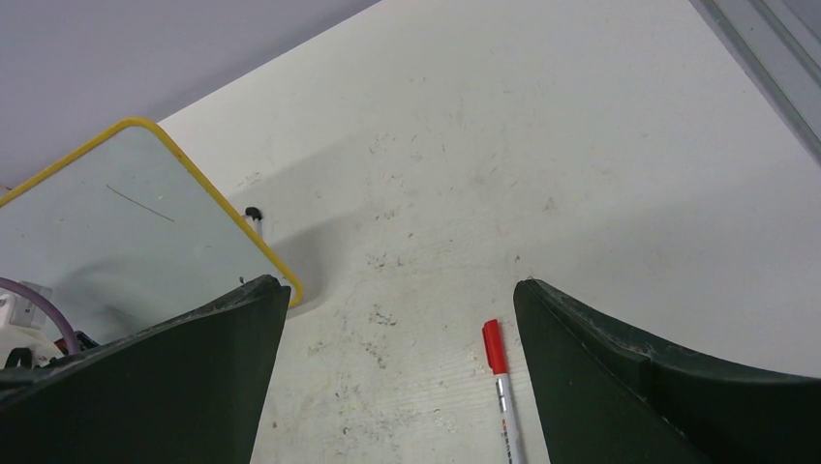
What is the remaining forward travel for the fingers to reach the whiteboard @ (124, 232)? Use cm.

13.9 cm

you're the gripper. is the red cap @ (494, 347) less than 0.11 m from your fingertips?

no

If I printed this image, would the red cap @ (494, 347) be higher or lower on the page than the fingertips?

lower

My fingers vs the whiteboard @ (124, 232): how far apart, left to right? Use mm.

left: 231 mm

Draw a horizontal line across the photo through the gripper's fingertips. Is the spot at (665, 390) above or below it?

below

